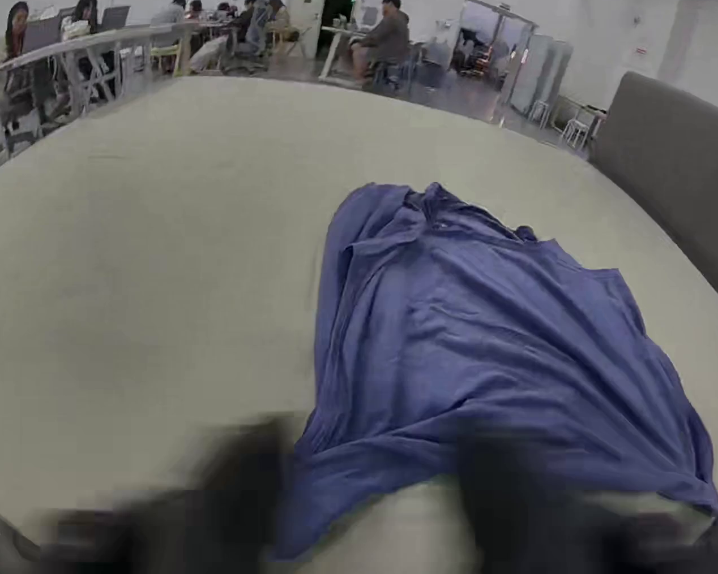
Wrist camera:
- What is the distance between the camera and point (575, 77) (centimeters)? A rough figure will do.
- Looking through the camera, point (575, 77) is about 533 cm away.
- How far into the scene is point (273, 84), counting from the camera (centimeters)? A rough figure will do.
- From the lens, point (273, 84) is about 107 cm away.
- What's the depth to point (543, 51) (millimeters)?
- Point (543, 51) sits 4491 mm from the camera.
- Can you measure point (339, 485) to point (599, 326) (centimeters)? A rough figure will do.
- Between point (339, 485) and point (599, 326), the distance is 36 cm.
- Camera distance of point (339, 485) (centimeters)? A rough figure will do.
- Point (339, 485) sits 20 cm from the camera.
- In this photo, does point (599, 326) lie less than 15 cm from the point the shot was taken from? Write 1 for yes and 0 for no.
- 0
